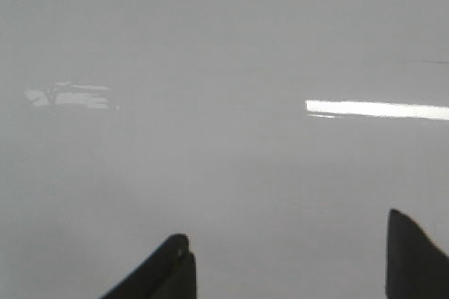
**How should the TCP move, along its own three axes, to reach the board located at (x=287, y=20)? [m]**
left 0.002 / up 0.028 / forward 0.308

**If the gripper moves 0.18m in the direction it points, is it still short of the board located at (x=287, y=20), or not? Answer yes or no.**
yes

